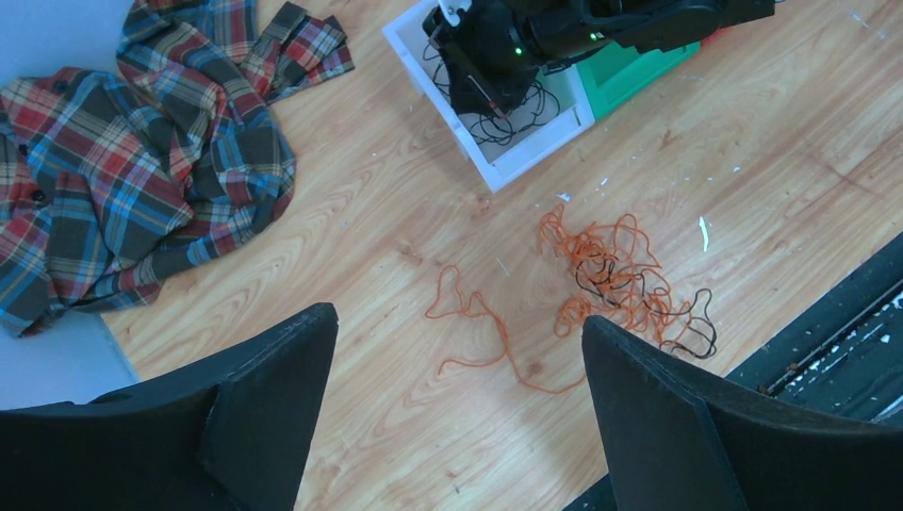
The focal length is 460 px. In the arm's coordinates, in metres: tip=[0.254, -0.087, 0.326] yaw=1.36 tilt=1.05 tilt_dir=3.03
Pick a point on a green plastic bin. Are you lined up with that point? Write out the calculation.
Green plastic bin: at (619, 71)
Going straight down, the gripper lands at: (512, 331)
Offset right in the picture ≈ 0.106 m
Offset up in the picture ≈ 0.251 m
Picture right, in the arm's axes = (cos(yaw), sin(yaw)) = (cos(1.36), sin(1.36)) = (0.209, 0.978)
Picture up, in the arm's axes = (-sin(yaw), cos(yaw)) = (-0.978, 0.209)
Move = offset right * picture right + offset up * picture up = 0.106 * (0.209, 0.978) + 0.251 * (-0.978, 0.209) = (-0.223, 0.156) m
New position = tip + move = (0.254, -0.087) + (-0.223, 0.156) = (0.031, 0.069) m
Distance to move = sqrt((-0.223)^2 + 0.156^2) = 0.272 m
Lined up (within 0.02 m)? 0.272 >= 0.02, so no
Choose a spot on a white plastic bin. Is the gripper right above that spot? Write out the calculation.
White plastic bin: at (503, 162)
Going straight down, the gripper lands at: (512, 331)
Offset right in the picture ≈ -0.006 m
Offset up in the picture ≈ 0.156 m
Picture right, in the arm's axes = (cos(yaw), sin(yaw)) = (cos(1.36), sin(1.36)) = (0.209, 0.978)
Picture up, in the arm's axes = (-sin(yaw), cos(yaw)) = (-0.978, 0.209)
Move = offset right * picture right + offset up * picture up = -0.006 * (0.209, 0.978) + 0.156 * (-0.978, 0.209) = (-0.154, 0.027) m
New position = tip + move = (0.254, -0.087) + (-0.154, 0.027) = (0.100, -0.060) m
Distance to move = sqrt((-0.154)^2 + 0.027^2) = 0.156 m
Lined up (within 0.02 m)? 0.156 >= 0.02, so no
